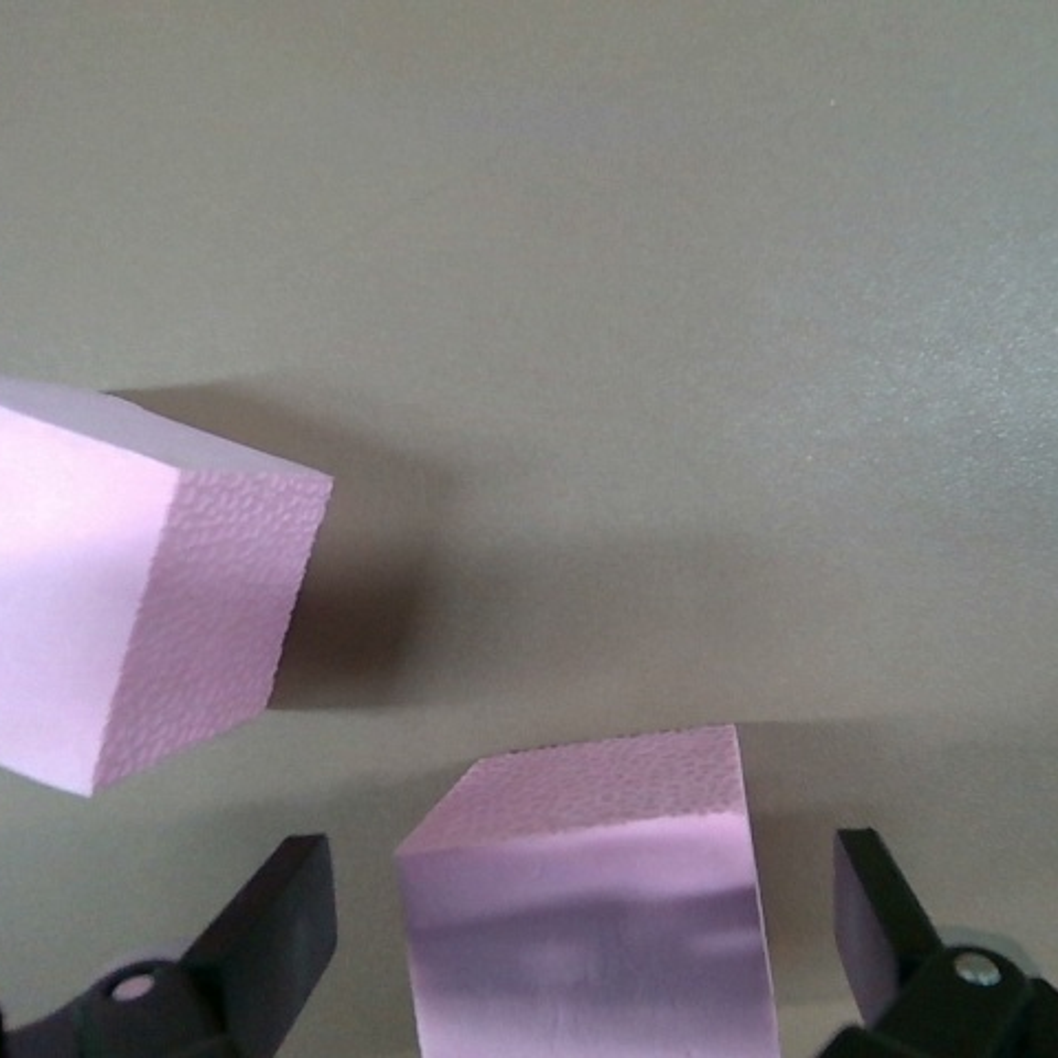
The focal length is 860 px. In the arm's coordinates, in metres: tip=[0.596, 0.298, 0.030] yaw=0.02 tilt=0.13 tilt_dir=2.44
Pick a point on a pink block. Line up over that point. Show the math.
Pink block: pixel (589, 904)
Spot straight below the gripper: (585, 843)
Error right in the image ≈ 0.004 m
Error up in the image ≈ -0.001 m
Image right, in the arm's axes = (cos(yaw), sin(yaw)) = (cos(0.02), sin(0.02)) = (1.000, 0.020)
Image up, in the arm's axes = (-sin(yaw), cos(yaw)) = (-0.020, 1.000)
Move = error right × image right + error up × image up = 0.004 × (1.000, 0.020) + (-0.001) × (-0.020, 1.000) = (0.004, -0.001) m
Goal = tip + move = (0.596, 0.298) + (0.004, -0.001) = (0.600, 0.297) m
Distance to move = √(0.004² + (-0.001)²) = 0.004 m
Lined up before the move (within 0.02 m)? 0.004 < 0.02, so yes
